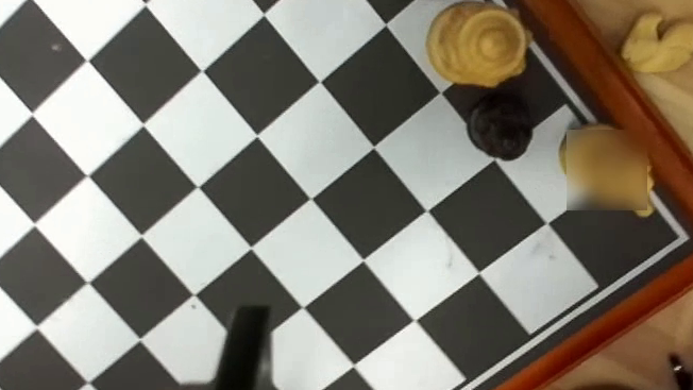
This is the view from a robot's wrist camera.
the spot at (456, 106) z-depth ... 36 centimetres
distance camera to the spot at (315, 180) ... 38 centimetres
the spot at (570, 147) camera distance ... 35 centimetres
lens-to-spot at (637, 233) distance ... 36 centimetres
